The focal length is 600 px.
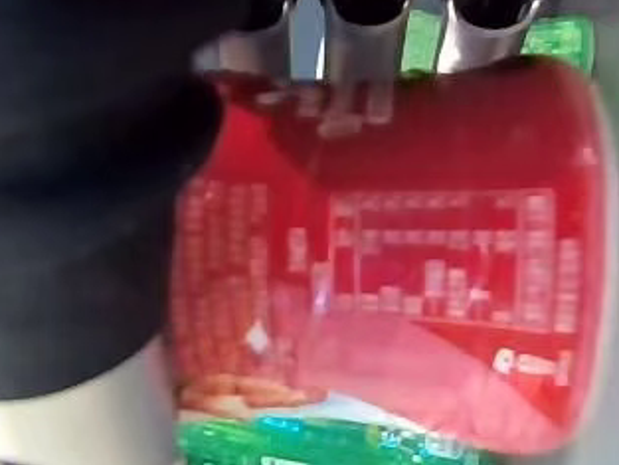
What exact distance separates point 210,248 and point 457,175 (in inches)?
1.54

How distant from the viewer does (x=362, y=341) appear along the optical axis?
9.5 cm

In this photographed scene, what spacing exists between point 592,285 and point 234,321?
53mm

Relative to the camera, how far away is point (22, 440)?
0.228 feet

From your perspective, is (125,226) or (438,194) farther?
(438,194)

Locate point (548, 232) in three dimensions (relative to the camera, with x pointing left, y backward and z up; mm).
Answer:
(-34, -91, 0)

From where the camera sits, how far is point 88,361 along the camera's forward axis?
67 mm

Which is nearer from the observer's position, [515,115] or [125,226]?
[125,226]

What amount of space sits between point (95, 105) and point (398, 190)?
0.173ft

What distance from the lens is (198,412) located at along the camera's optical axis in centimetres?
10.0

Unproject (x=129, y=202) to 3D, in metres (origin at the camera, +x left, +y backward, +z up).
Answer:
(0.018, -0.059, 0.003)

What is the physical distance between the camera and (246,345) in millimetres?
95

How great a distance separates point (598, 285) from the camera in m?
0.091

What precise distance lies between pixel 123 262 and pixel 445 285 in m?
0.051

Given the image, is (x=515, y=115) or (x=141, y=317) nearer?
(x=141, y=317)

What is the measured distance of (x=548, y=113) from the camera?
0.310ft

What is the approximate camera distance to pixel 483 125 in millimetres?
95

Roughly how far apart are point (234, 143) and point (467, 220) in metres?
0.038

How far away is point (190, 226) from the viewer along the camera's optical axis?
93 millimetres

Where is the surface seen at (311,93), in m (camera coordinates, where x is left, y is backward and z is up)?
(0.000, -0.102, 0.023)

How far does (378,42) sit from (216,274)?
0.062 metres
